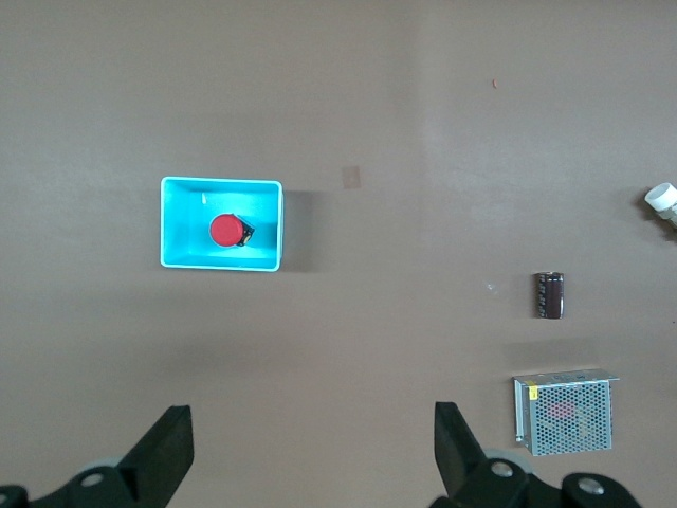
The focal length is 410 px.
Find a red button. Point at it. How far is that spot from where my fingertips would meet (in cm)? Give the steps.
Where the fingertips would meet: at (316, 413), depth ~ 16.4 cm
Red button: at (226, 230), depth ~ 48.1 cm
Ahead = object depth - fingertip depth = 48.1 - 16.4 = 31.7 cm
Right of the fingertips ~ -12.5 cm
Down from the fingertips ~ -9.6 cm
Distance = sqrt(ahead**2 + right**2 + down**2) = sqrt(31.7**2 + (-12.5)**2 + (-9.6)**2) = 35.4 cm
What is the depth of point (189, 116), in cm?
54.7
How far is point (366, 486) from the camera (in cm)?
58.9
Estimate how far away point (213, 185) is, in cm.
50.8
